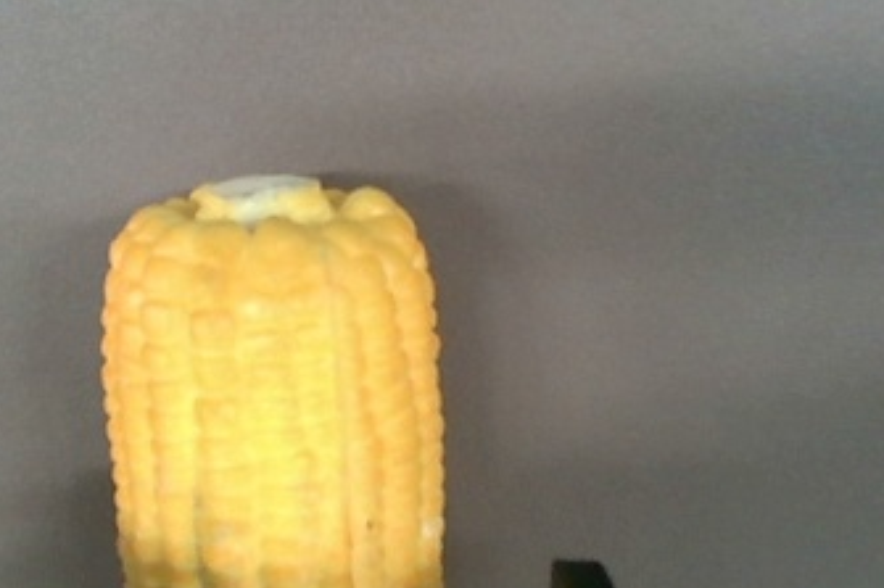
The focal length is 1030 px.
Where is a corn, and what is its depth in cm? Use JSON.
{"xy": [270, 301], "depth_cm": 14.0}
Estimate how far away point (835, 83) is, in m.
0.173
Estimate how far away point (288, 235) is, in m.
0.143
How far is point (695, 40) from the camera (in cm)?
17.3
